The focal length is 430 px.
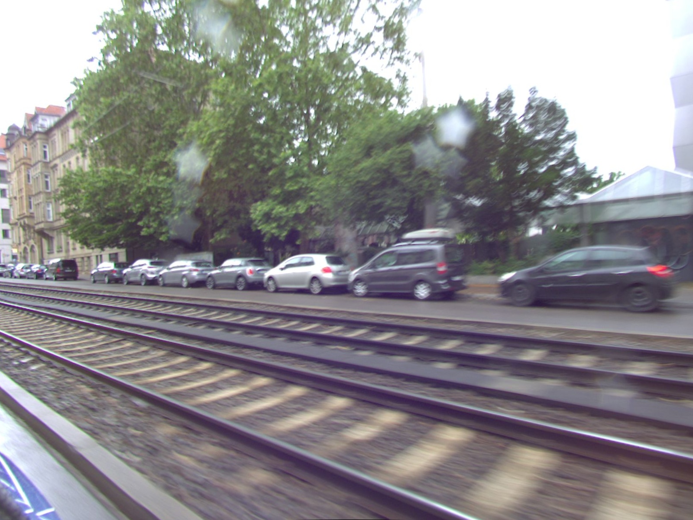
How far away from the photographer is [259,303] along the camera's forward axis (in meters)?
12.0

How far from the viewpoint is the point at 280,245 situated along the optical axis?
29.6m

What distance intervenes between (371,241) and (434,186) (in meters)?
13.3

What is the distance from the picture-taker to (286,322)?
31.7ft

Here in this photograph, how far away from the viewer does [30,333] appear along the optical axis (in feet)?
31.7

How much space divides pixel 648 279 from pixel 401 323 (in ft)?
18.6

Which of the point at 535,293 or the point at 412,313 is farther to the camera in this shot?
the point at 535,293

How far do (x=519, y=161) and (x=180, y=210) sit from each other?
67.5ft

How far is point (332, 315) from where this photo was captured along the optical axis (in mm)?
9191

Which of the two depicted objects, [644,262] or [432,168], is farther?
[432,168]

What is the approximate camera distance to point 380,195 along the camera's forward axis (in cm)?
1945

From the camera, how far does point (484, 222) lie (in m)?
16.4

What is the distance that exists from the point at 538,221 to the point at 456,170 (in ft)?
12.2

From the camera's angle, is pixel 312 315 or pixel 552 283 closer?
pixel 312 315

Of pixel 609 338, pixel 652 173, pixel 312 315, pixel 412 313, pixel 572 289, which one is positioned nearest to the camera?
pixel 609 338

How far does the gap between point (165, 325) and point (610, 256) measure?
32.2ft

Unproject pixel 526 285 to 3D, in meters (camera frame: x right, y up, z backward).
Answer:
(4.58, -0.63, -10.93)

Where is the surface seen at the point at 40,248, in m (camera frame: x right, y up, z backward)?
(-40.99, 1.49, -58.59)

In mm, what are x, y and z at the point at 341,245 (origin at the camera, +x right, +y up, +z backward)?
(-275, 770, -23263)

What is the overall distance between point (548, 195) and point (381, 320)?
914cm

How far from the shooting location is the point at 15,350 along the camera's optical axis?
7.49 m

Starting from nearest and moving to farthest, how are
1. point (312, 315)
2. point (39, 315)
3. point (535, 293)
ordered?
point (312, 315)
point (535, 293)
point (39, 315)

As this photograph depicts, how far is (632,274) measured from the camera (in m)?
9.38
